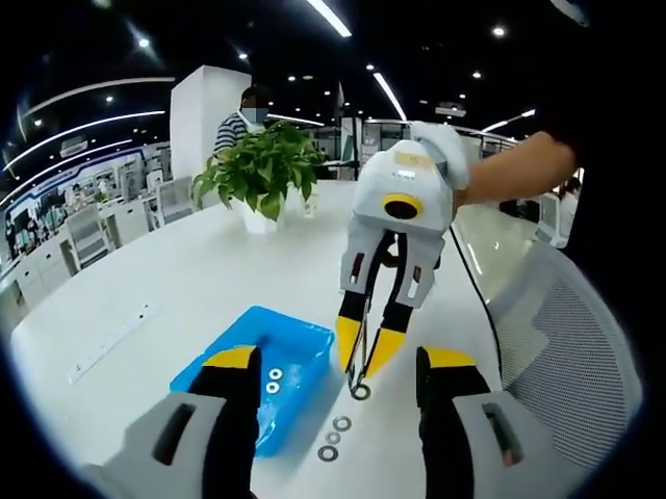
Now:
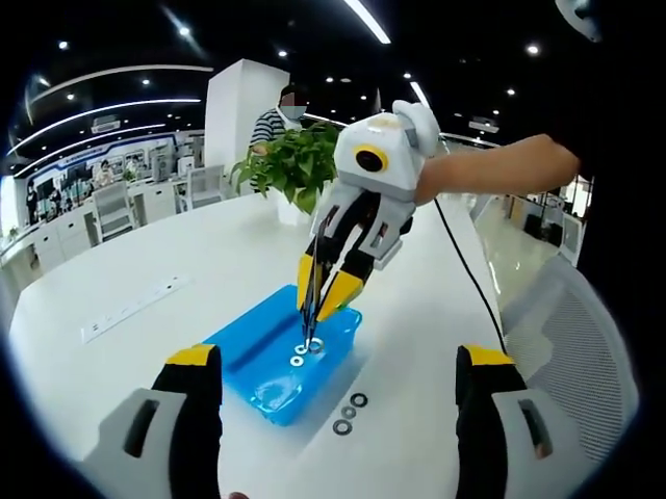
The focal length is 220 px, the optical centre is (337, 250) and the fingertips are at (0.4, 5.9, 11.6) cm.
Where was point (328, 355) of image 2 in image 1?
[303, 381]
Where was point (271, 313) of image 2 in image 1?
[242, 337]
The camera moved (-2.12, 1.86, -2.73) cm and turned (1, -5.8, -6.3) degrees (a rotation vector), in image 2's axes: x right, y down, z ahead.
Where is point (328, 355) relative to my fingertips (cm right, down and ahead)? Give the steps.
Match in image 1: (303, 381)
Lens distortion: too large to triangulate
Estimated depth ~ 20.3 cm
Right of the camera ~ -1.0 cm
Down from the camera ~ 10.5 cm
From the fingertips = (right, down, depth) - fingertips = (-1.0, 10.5, 20.3) - (0.4, 5.9, 11.6) = (-1.4, 4.6, 8.7) cm
Between the fingers? no
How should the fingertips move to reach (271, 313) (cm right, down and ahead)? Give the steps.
Match in image 1: (242, 337)
Lens distortion: too large to triangulate
Estimated depth ~ 28.5 cm
Right of the camera ~ -9.2 cm
Down from the camera ~ 8.7 cm
From the fingertips = (right, down, depth) - fingertips = (-9.2, 8.7, 28.5) - (0.4, 5.9, 11.6) = (-9.6, 2.8, 16.9) cm
Between the fingers? no
